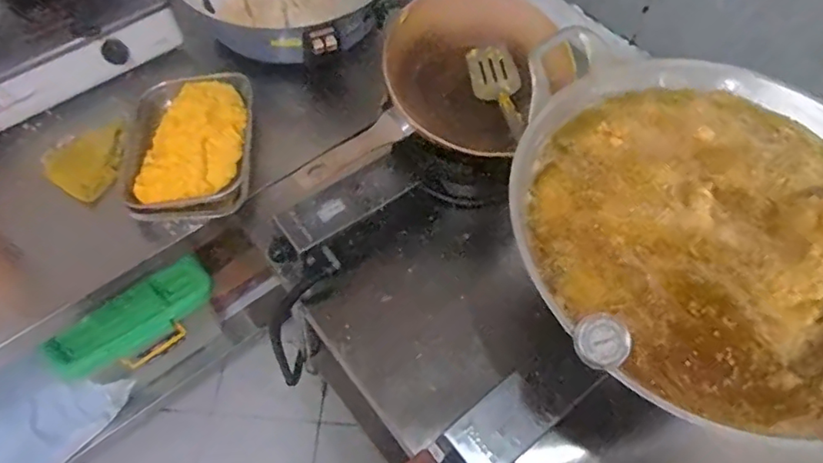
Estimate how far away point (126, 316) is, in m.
1.141
